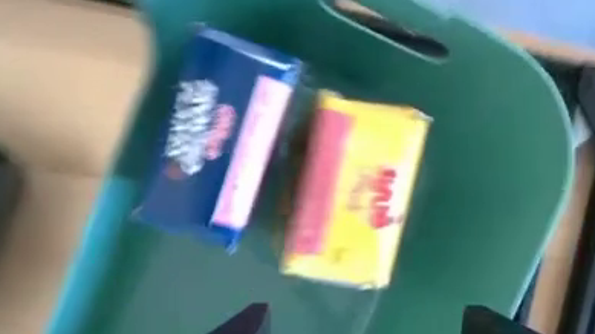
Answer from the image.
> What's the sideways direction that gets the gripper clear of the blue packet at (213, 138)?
Right
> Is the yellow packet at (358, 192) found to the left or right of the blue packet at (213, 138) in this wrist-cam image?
Right
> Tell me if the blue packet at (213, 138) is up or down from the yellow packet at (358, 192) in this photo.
Up
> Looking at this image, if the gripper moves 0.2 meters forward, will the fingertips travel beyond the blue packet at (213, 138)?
Yes
